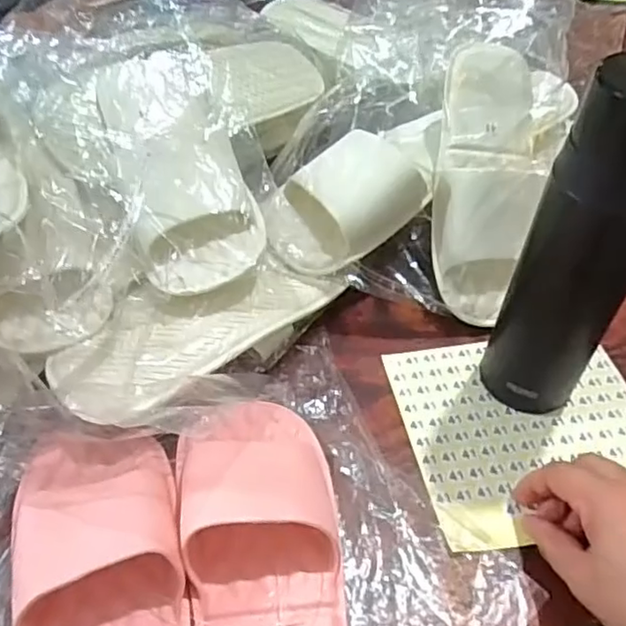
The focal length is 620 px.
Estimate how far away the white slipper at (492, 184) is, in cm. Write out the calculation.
Opposite edges: (506, 46), (470, 324)
Actual size parallel to the image plane ≈ 22.6 cm
Size in pixels = √((506 - 470)² + (324 - 46)²) = 280 px
Distance from the camera = focal length · actual size / size in pixels = 620 · 22.6 / 280 = 50.0 cm
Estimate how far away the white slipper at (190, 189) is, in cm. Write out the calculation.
Opposite edges: (155, 52), (216, 289)
Actual size parallel to the image plane ≈ 19.2 cm
Size in pixels = √((216 - 155)² + (289 - 52)²) = 245 px
Distance from the camera = focal length · actual size / size in pixels = 620 · 19.2 / 245 = 48.6 cm
